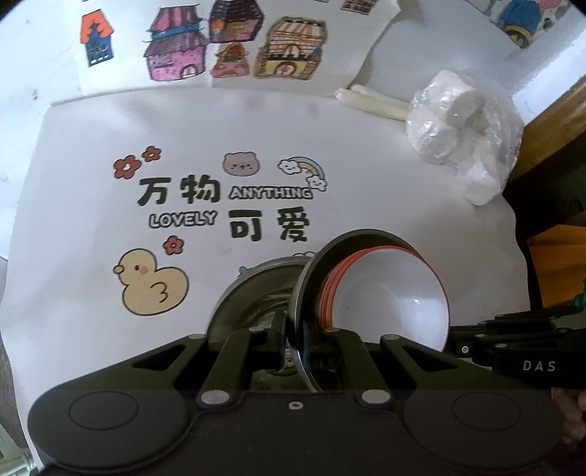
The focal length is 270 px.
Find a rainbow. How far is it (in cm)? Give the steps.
Position in the image: (312, 166)
Edge pixels: (285, 159), (326, 182)
Span in the image = sqrt((326 - 285)**2 + (182 - 159)**2) = 47 px
True span ~ 5.5 cm
Depth = focal length * true span / span in the image = 270 * 5.5 / 47 = 31.6 cm
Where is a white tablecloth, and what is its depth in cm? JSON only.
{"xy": [92, 330], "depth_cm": 18.9}
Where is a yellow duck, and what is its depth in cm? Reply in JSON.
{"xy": [152, 287], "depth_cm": 22.0}
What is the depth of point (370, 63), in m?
0.312
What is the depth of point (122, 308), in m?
0.206
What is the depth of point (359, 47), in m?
0.284
